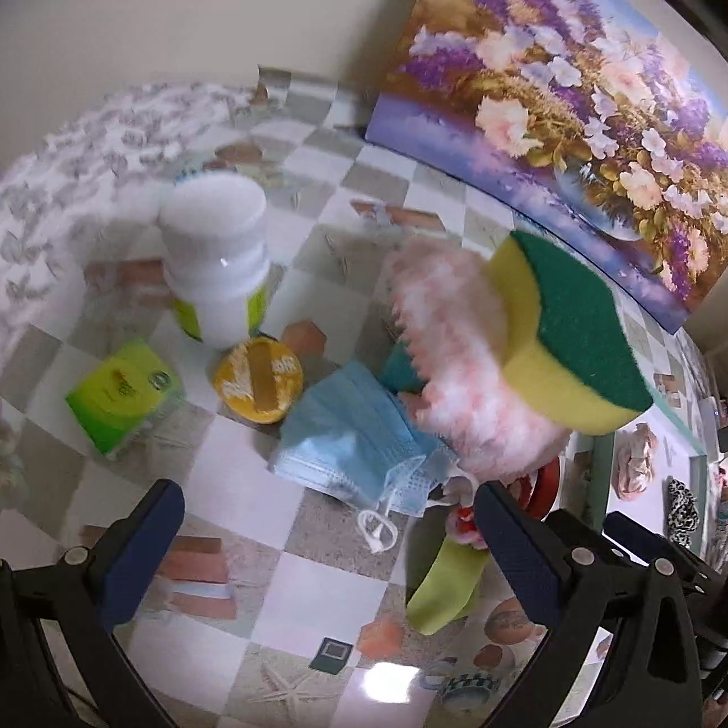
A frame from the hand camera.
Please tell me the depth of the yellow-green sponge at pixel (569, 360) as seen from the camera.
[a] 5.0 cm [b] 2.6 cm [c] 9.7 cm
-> [c] 9.7 cm
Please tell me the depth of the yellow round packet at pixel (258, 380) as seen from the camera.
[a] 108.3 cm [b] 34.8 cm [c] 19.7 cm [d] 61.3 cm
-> [c] 19.7 cm
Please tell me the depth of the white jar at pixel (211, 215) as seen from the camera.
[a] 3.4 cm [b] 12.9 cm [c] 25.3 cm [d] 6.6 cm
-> [b] 12.9 cm
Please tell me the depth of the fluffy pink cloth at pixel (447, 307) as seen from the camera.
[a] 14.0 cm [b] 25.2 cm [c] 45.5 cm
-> [a] 14.0 cm
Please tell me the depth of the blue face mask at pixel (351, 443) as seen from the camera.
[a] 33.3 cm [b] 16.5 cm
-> [b] 16.5 cm
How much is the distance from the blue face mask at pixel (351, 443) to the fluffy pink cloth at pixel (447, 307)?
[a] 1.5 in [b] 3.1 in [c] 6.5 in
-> [b] 3.1 in
